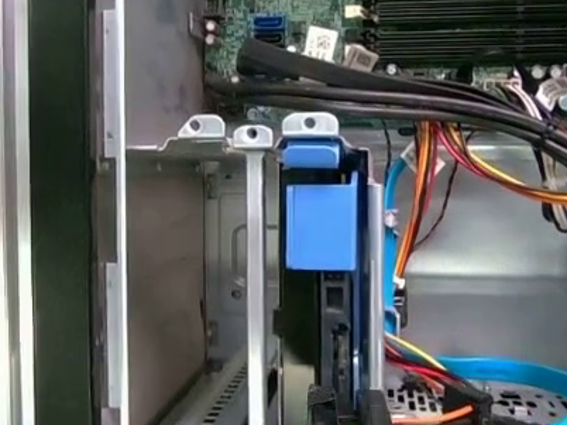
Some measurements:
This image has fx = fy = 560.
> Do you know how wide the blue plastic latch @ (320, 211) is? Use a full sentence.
The blue plastic latch @ (320, 211) is roughly 2.2cm across.
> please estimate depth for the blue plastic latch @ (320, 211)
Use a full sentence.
From the lens, the blue plastic latch @ (320, 211) is about 17.4cm away.
